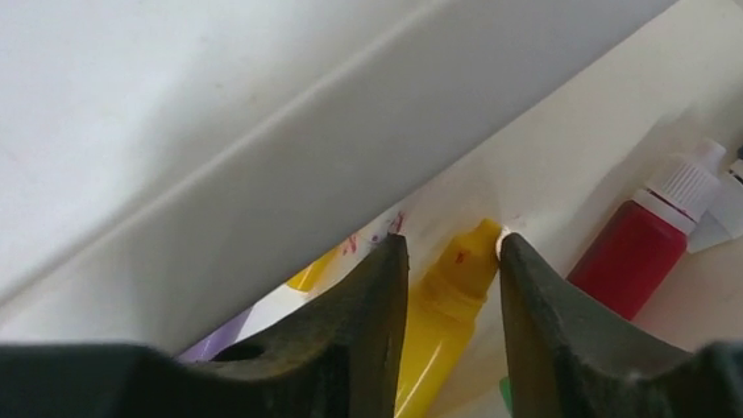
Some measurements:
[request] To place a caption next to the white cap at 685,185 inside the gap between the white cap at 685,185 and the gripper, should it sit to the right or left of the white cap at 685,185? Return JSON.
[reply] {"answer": "left"}
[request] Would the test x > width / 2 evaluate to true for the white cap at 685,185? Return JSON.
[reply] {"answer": "yes"}
